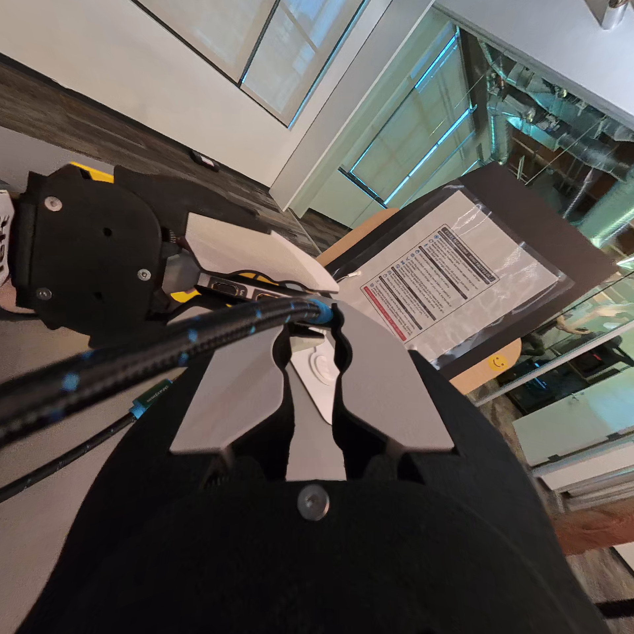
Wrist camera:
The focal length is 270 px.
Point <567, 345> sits 4.15 meters from the camera.
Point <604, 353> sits 4.42 meters from the camera.
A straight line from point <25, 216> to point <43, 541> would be 0.27 meters long.
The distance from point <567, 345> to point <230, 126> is 5.55 meters.
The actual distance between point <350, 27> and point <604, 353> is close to 5.90 meters.
